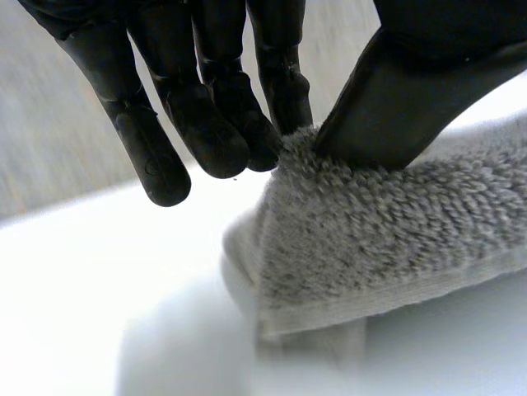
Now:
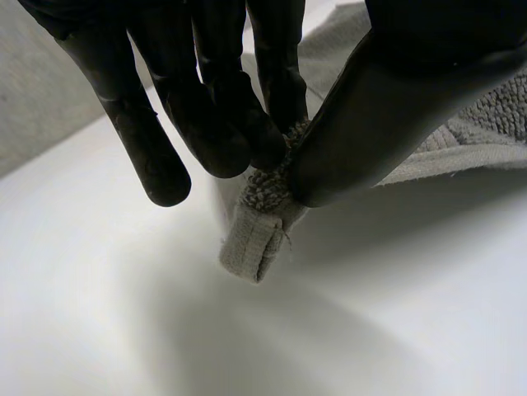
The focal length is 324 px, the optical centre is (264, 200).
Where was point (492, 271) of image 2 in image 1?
out of view
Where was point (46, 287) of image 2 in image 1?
[143, 330]
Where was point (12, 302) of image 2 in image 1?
[107, 330]
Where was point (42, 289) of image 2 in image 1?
[138, 331]
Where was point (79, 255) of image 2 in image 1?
[186, 305]
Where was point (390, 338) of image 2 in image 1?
out of view
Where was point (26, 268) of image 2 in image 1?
[130, 293]
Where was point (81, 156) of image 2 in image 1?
[210, 184]
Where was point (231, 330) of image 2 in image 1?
out of view
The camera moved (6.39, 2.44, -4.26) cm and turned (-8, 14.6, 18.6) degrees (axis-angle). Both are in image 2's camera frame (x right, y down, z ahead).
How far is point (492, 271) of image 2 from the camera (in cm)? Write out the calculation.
Same point in image 1: out of view, so can't triangulate
Depth ~ 17.5 cm
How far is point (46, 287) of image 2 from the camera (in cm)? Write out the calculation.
Same point in image 1: (143, 330)
Lens distortion: small
Corrected for the turn = (143, 330) rotated by (8, -14.6, -18.6) degrees = (95, 339)
Parallax in y = 339 - 287 = 52 px
Pixels from centre = 339 - 200 = 139 px
Depth = (focal length * move down - pixels from centre * move ahead) / parallax = (324 * 2.44 - 139 * (-4.26)) / 52 = (790.56 - (-592.14)) / 52 = 1382.7 / 52 = 26.6 cm
